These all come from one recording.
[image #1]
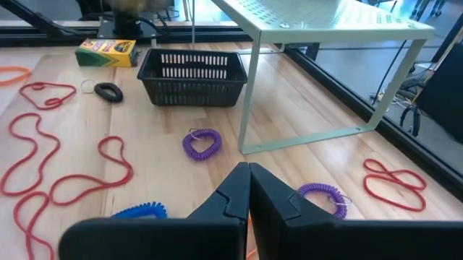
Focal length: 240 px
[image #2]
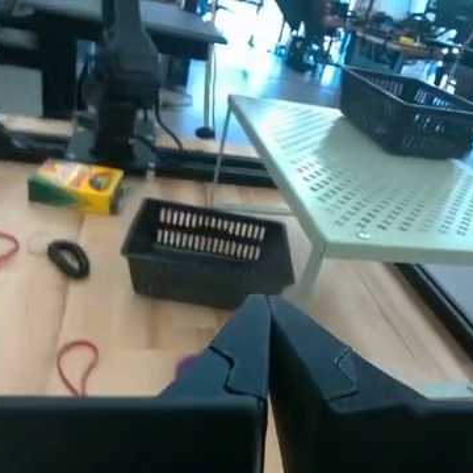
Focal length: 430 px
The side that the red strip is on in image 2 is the left.
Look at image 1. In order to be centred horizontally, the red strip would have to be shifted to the left.
